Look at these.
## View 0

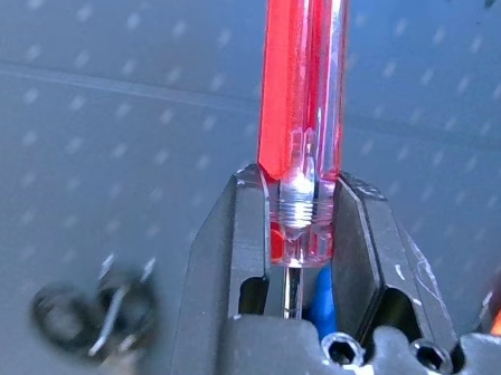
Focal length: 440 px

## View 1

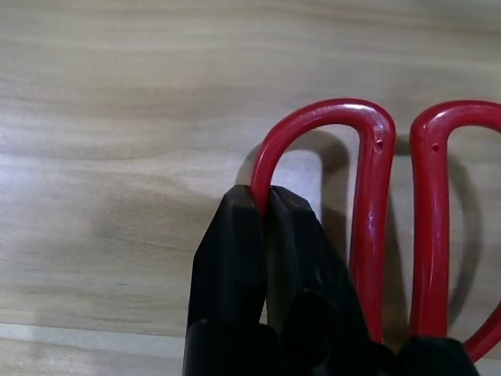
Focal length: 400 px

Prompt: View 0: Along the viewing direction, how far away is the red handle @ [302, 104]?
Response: 11 cm

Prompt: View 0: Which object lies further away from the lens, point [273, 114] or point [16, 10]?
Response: point [16, 10]

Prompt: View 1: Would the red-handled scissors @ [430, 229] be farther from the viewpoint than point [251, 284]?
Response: yep

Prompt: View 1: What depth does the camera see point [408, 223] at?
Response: 14 cm

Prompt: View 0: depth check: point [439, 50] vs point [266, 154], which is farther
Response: point [439, 50]

